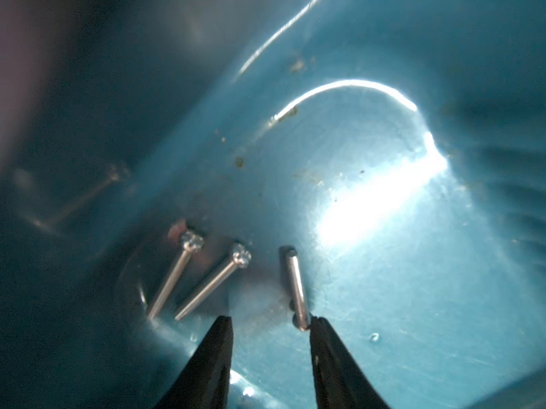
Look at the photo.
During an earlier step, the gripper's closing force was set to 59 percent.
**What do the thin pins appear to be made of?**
They appear to be made of shiny metal.

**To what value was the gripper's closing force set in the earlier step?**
59 percent

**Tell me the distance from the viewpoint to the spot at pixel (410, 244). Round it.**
The depth is 0.09 m.

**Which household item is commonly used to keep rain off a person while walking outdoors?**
An umbrella

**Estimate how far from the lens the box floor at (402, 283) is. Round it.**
About 0.10 m.

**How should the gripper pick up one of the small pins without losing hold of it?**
It should close its jaws gently around the middle of the shaft and lift slowly.

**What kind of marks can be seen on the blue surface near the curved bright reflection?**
Small brownish specks

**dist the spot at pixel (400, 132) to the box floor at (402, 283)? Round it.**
That's roughly 0.06 m.

